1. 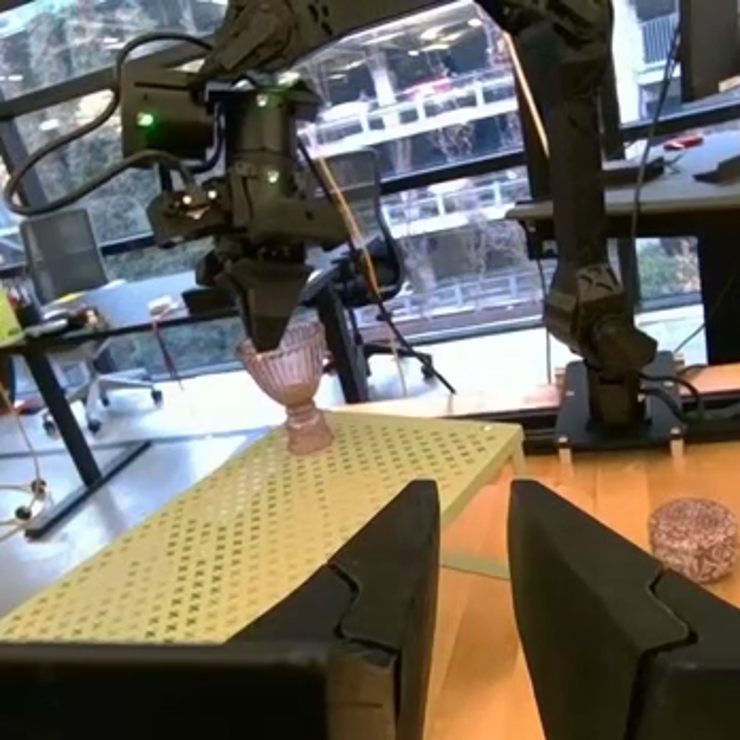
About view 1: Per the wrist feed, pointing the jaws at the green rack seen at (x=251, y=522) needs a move down.
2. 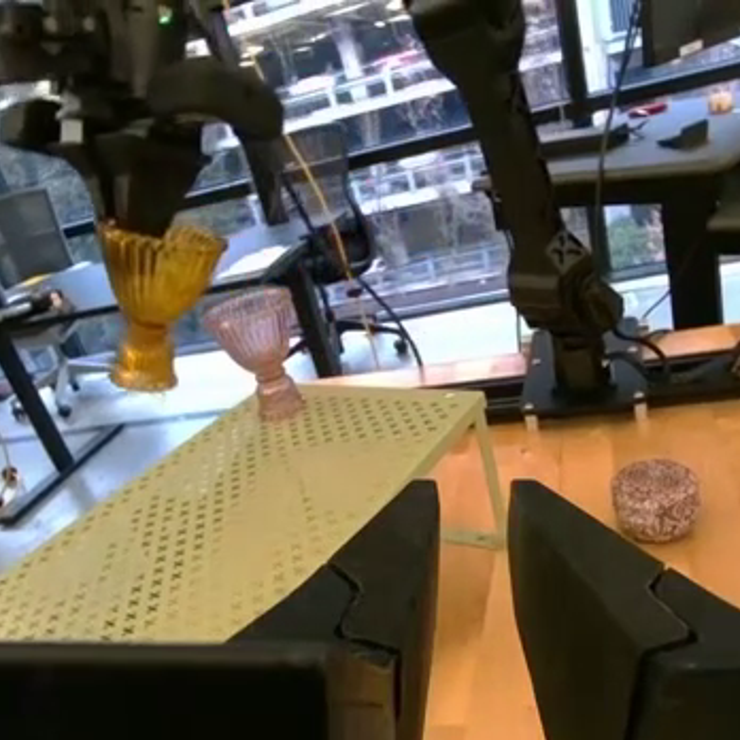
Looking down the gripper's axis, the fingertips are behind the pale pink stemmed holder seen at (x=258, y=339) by 39.0 cm.
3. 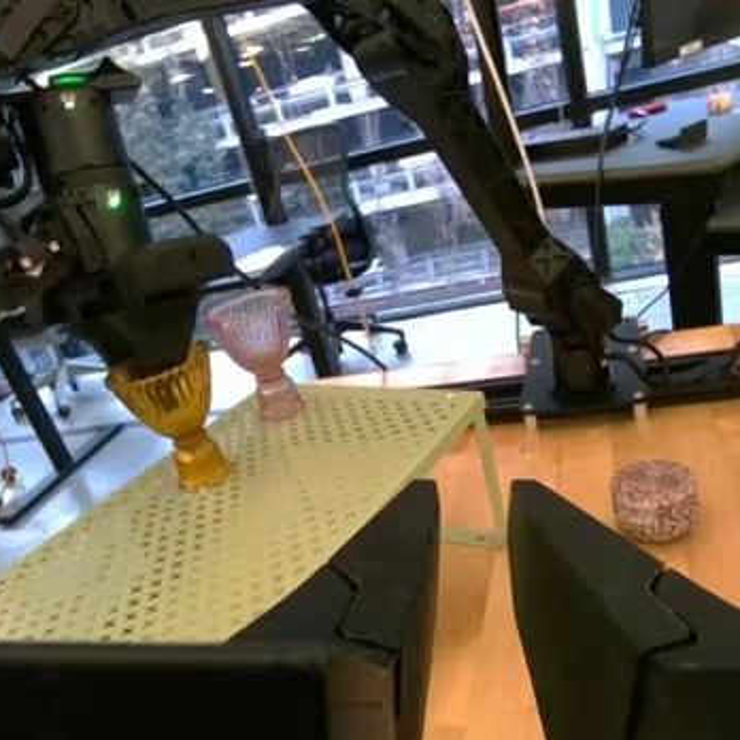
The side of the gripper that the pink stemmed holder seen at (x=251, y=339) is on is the left.
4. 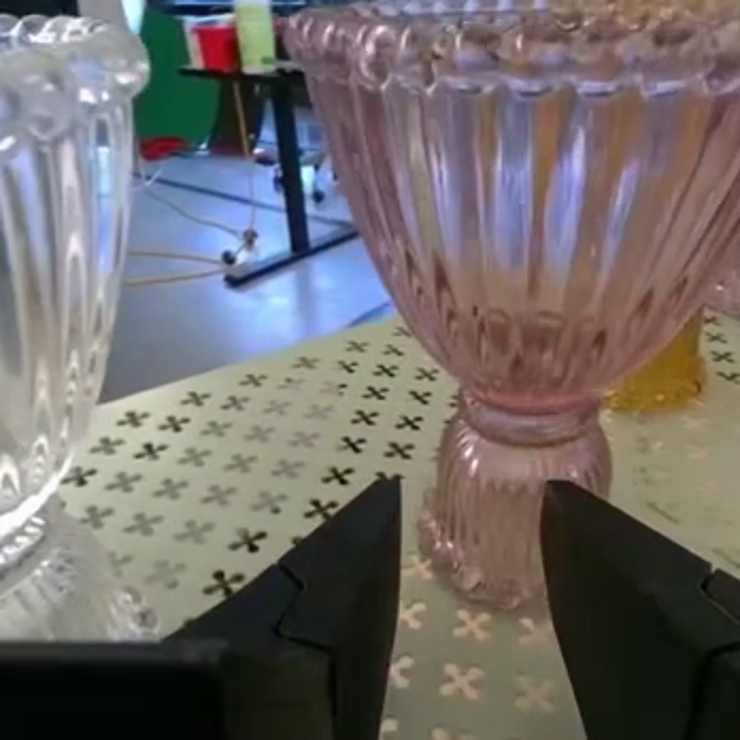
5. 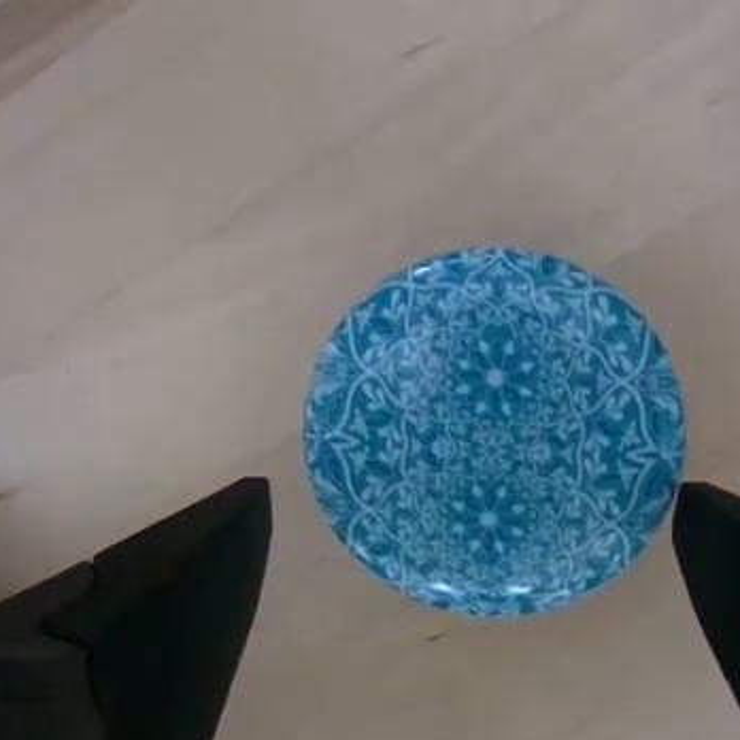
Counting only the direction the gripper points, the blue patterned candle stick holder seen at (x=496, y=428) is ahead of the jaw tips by 0.6 cm.
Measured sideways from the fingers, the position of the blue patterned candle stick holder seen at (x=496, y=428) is 0.4 cm to the right.
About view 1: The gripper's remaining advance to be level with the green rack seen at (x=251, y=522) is 30.7 cm.
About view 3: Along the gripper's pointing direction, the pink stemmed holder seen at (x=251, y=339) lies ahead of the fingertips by 38.2 cm.
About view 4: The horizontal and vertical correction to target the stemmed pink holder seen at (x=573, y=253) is 0.9 cm to the right and 4.3 cm up.
